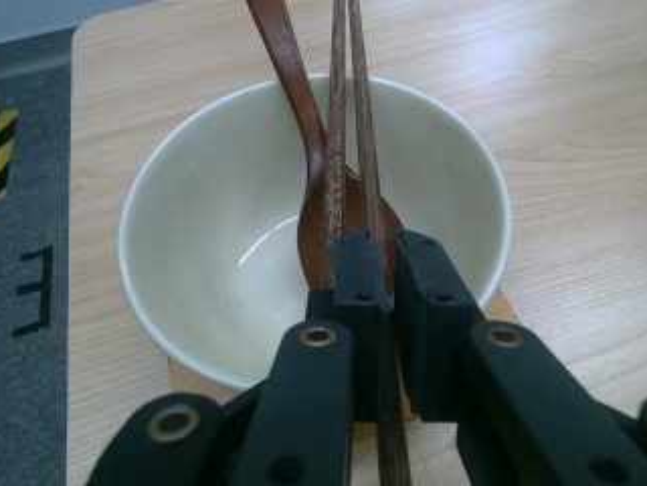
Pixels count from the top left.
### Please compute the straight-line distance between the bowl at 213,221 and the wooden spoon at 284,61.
The 3D distance between the bowl at 213,221 and the wooden spoon at 284,61 comes to 2.6 in.

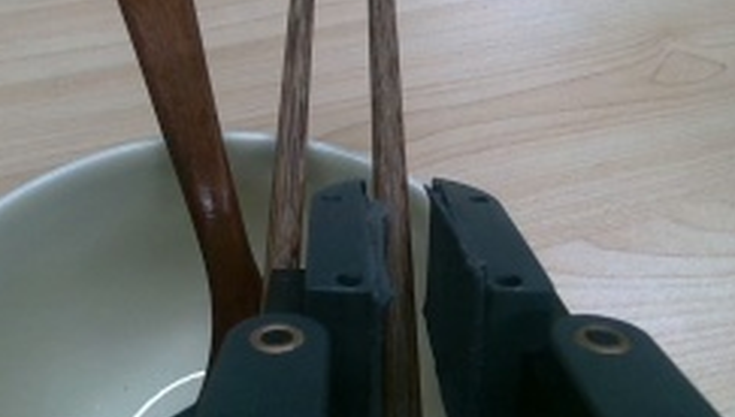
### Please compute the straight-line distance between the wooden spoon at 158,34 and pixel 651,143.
The 3D distance between the wooden spoon at 158,34 and pixel 651,143 comes to 7.1 in.

